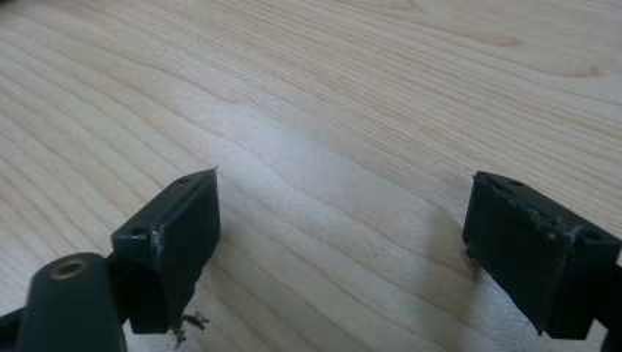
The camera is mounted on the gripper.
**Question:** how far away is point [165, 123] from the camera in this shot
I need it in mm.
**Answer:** Roughly 124 mm

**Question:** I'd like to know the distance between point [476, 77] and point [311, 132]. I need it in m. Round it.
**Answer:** Roughly 0.08 m

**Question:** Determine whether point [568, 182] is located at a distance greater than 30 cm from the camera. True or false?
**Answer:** False

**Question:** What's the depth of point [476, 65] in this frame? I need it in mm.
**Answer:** Roughly 138 mm

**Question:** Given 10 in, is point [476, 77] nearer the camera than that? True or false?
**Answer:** True

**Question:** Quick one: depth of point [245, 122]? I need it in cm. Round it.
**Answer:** Roughly 12 cm

